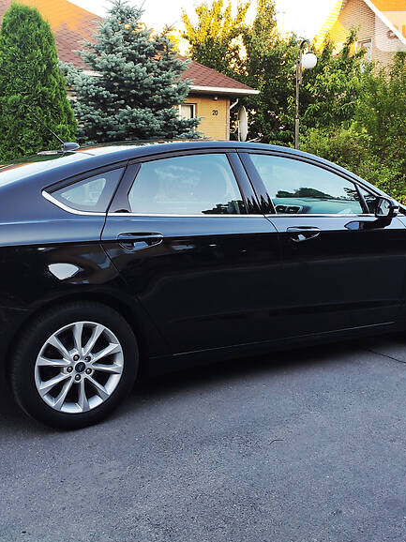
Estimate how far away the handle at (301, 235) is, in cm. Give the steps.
Edge pixels: (287, 234), (321, 231)
True size: about 19.4 cm
Size in pixels = sqrt((321 - 287)^2 + (234 - 231)^2) = 34 px
Focal length: about 560 px
Depth = focal length * true size / size in pixels = 560 * 19.4 / 34 = 319.5 cm
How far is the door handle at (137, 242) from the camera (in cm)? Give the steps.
Edge pixels: (116, 240), (163, 238)
True size: about 23.3 cm
Size in pixels = sqrt((163 - 116)^2 + (240 - 238)^2) = 47 px
Depth = focal length * true size / size in pixels = 560 * 23.3 / 47 = 277.6 cm
